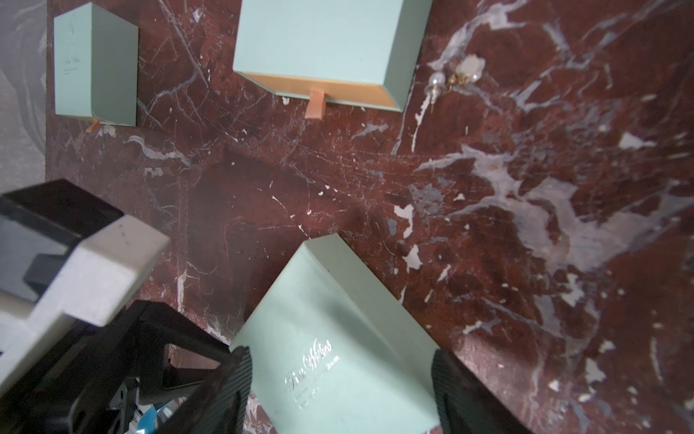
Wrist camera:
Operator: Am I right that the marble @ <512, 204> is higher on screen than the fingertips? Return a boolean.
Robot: True
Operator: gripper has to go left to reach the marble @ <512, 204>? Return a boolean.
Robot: False
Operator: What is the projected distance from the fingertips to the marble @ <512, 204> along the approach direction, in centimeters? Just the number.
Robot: 4.0
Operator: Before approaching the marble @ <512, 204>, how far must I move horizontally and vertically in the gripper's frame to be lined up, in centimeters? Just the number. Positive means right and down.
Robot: 7.8, -4.3
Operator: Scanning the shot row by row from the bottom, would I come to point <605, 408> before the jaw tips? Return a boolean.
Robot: True
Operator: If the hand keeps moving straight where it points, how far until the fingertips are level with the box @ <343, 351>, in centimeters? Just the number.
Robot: 1.4
